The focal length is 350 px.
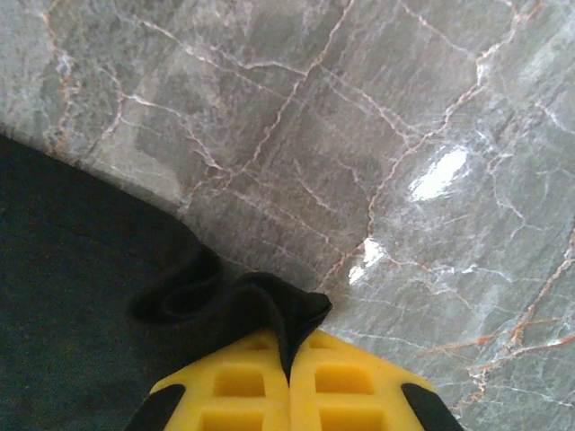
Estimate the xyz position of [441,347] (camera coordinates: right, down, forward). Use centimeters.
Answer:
(4.5, 4.0, 10.4)

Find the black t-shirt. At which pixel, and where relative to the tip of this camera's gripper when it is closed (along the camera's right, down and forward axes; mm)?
(234, 301), offset (-15, -13, -5)

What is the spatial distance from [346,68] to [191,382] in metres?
0.07

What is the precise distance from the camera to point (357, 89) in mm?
76

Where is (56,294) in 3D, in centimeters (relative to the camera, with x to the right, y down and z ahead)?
(-6.0, 2.1, 8.9)

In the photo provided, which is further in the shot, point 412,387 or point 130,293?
point 130,293

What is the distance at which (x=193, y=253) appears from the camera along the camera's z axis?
0.09 meters

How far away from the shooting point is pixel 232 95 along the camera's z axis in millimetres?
76

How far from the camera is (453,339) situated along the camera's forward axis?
10.3cm

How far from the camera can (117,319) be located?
9.3 centimetres

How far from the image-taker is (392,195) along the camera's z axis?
0.281 ft

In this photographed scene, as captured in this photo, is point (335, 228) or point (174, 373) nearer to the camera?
point (174, 373)

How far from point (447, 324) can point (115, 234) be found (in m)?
0.09

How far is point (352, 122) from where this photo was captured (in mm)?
79

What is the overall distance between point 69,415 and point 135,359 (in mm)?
32

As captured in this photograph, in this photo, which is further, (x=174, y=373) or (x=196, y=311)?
(x=196, y=311)

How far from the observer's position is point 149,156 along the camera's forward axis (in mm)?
80

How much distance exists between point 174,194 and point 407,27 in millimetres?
63
